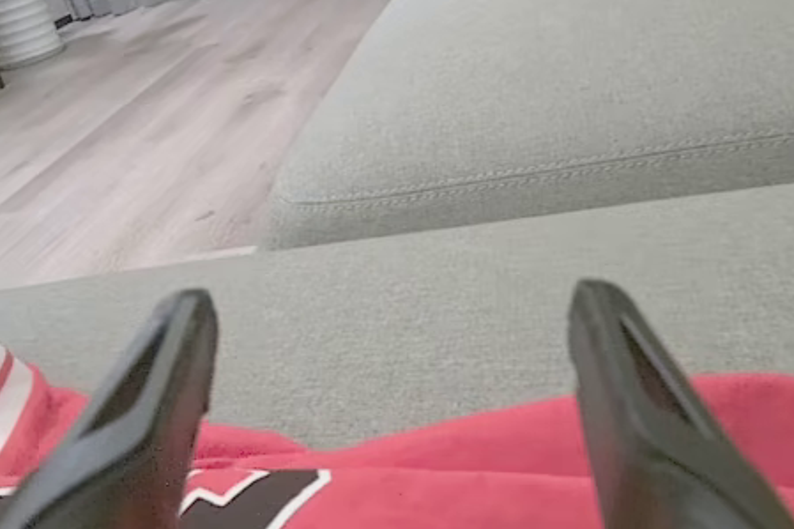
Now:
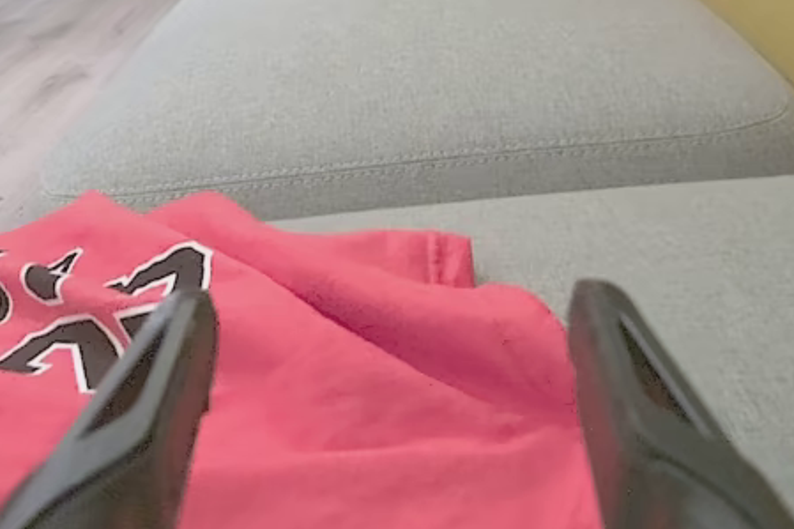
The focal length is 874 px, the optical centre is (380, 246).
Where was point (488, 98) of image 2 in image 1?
[733, 83]
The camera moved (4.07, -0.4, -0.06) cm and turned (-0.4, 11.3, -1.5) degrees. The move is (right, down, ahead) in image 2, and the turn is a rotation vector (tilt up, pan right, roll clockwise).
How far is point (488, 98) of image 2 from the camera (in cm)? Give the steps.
Match in image 1: (733, 83)
Lens distortion: small
With the camera's turn undone = (733, 83) rotated by (0.4, -11.3, 1.5) degrees = (549, 93)
Parallax in x = 549 - 488 = 61 px
Pixels from centre = 549 - 380 = 169 px
Depth = (focal length · move right - pixels from centre · move ahead) / parallax = (874 · 4.07 - 169 · (-0.06)) / 61 = (3557.18 - (-10.14)) / 61 = 3567.32 / 61 = 58.5 cm
